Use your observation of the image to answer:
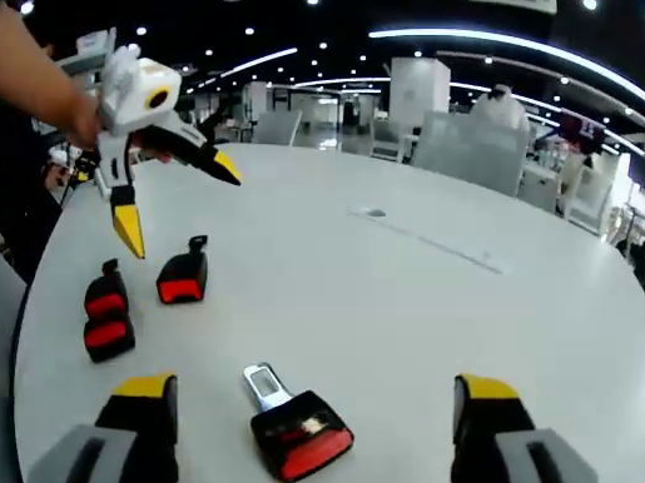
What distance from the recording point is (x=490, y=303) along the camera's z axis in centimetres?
25.7

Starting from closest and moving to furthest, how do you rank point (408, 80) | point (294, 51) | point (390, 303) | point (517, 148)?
point (390, 303) → point (517, 148) → point (408, 80) → point (294, 51)

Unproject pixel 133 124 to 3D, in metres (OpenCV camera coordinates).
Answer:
(-0.175, -0.116, 0.184)

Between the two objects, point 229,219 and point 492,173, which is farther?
point 492,173

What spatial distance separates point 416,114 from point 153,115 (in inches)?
202.63

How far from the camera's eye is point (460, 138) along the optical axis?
0.88m

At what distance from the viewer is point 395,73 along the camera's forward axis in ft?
14.42

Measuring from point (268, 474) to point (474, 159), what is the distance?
41.45 inches

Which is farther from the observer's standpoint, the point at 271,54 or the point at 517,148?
the point at 271,54

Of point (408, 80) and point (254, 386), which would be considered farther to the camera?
point (408, 80)

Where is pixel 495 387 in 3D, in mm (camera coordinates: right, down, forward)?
(71, 56, 78)

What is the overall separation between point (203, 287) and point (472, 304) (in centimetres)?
29.8

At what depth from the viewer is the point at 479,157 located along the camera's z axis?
830 mm

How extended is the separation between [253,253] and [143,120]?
0.22 metres

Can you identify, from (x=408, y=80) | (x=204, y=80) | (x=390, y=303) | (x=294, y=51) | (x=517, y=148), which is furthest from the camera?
(x=204, y=80)

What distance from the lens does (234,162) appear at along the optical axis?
1000 millimetres

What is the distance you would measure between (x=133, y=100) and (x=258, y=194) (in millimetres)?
421

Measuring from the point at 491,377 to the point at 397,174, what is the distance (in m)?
0.74

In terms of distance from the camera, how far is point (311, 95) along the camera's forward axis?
5.77m

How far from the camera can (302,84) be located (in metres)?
5.94

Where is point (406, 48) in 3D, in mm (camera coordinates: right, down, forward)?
(1802, -4059, 4212)

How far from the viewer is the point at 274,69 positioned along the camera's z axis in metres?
5.58

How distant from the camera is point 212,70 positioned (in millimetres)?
5151
